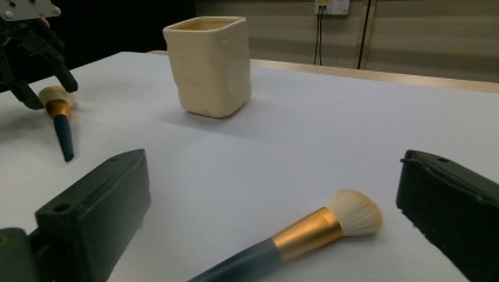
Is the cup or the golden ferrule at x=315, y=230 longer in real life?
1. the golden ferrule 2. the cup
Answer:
2. the cup
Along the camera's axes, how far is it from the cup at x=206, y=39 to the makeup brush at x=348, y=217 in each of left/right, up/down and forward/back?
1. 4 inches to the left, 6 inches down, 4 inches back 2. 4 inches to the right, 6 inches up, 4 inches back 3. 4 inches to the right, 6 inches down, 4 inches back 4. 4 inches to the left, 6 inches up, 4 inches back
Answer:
3. 4 inches to the right, 6 inches down, 4 inches back
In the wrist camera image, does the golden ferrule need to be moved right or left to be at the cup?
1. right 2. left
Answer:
2. left
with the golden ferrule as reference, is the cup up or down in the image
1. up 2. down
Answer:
1. up
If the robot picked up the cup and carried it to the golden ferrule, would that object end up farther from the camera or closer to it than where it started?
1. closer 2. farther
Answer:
1. closer
